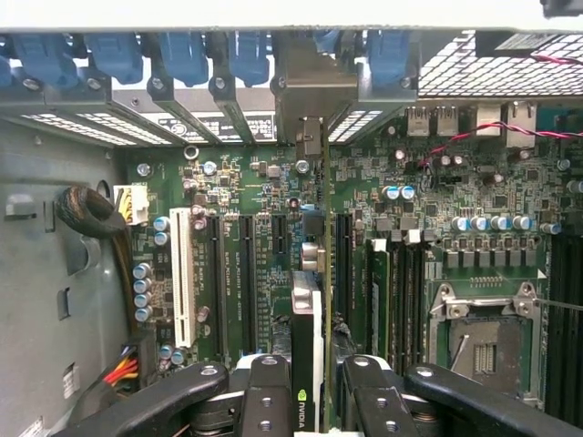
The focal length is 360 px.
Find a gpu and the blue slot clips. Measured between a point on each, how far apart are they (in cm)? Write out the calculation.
Gpu: at (308, 328), depth ≈ 12.6 cm
Blue slot clips: at (181, 55), depth ≈ 10.2 cm
Offset in the image plane ≈ 9.3 cm
Depth offset = 12.6 - 10.2 = 2.4 cm
Distance = √(offset in the image plane² + depth offset²) = √(9.3² + 2.4²) = 9.6 cm
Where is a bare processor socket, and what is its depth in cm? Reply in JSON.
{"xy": [483, 337], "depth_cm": 23.7}
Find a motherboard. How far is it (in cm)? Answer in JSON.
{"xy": [428, 208], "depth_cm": 23.1}
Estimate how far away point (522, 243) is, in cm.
23.4
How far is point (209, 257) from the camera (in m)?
0.228
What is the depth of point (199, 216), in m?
0.222
